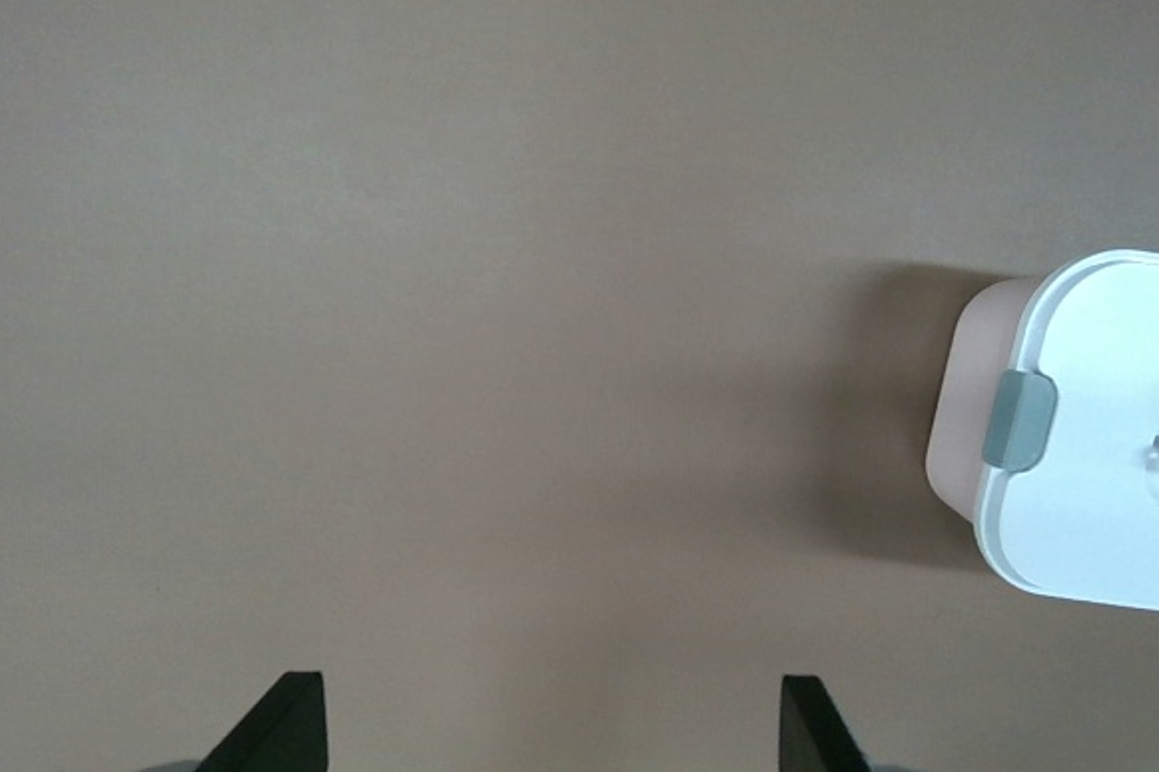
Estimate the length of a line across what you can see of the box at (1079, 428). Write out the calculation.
Physical span ≈ 23.2 cm
Edge pixels: (1079, 262), (1079, 599)
Span in the image = 599 − 262 = 337 px
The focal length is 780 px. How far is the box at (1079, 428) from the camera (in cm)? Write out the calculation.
Depth = focal length × physical span / span in the image = 780 × 23.2 / 337 = 53.7 cm
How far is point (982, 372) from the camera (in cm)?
56.6
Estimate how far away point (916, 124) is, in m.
0.61
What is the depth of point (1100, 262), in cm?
49.7
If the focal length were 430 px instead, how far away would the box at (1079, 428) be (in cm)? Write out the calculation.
Depth = focal length × physical span / span in the image = 430 × 23.2 / 337 = 29.6 cm
